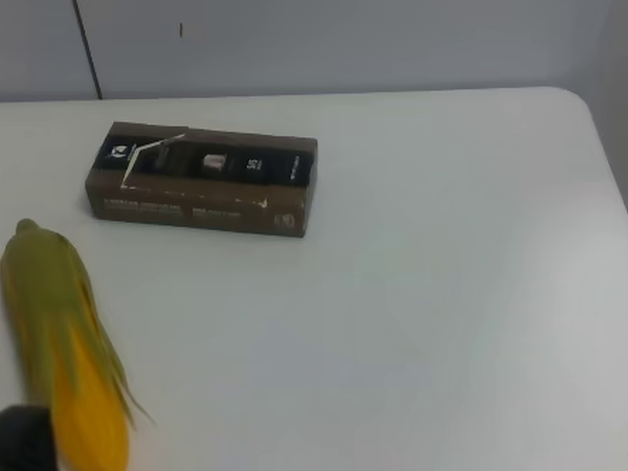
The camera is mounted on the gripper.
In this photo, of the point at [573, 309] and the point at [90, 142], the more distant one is the point at [90, 142].
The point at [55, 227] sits 603mm from the camera.
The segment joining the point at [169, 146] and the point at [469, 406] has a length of 275mm.
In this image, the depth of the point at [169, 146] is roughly 604mm.
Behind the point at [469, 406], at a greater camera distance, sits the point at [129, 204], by 101mm.
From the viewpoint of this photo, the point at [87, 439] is 452mm away.
